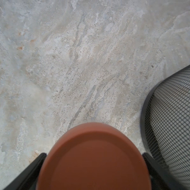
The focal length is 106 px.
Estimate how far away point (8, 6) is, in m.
0.216
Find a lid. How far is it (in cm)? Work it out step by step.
Location: (93, 156)
Endpoints: (47, 156), (142, 156)
Apparent size = 142 - 47 = 95 px
Actual size: about 6.7 cm
Distance = focal length * actual size / apparent size = 106 * 6.7 / 95 = 7.5 cm
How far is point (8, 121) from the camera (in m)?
0.181
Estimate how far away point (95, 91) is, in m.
0.197
